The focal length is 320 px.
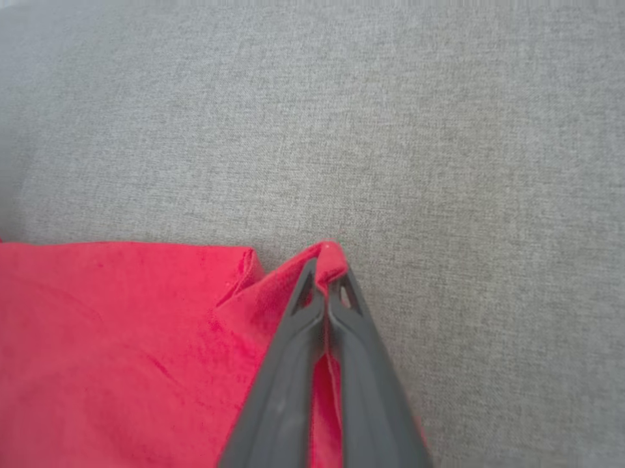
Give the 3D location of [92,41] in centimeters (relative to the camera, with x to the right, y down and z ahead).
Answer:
(-15.4, -13.5, 22.8)

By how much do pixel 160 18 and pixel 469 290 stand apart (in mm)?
245

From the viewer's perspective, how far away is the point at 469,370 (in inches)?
4.33

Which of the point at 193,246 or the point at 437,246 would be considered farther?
the point at 193,246

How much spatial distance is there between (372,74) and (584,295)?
125 millimetres

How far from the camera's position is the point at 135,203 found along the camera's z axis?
17.4cm

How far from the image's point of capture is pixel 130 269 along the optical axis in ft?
0.538

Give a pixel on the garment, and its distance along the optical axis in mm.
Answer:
(116, 338), 159 mm

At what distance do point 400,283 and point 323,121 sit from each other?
0.269 feet

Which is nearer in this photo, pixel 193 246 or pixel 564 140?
pixel 564 140

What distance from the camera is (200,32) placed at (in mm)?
193

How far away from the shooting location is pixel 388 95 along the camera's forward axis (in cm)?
14.2

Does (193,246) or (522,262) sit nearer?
(522,262)

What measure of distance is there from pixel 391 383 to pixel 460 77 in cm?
13.1

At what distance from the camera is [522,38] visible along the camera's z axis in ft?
0.425

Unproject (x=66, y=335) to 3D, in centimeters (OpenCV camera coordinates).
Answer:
(-12.7, 5.3, 17.1)

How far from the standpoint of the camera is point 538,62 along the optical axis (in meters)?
0.125

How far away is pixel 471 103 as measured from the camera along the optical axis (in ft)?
0.425
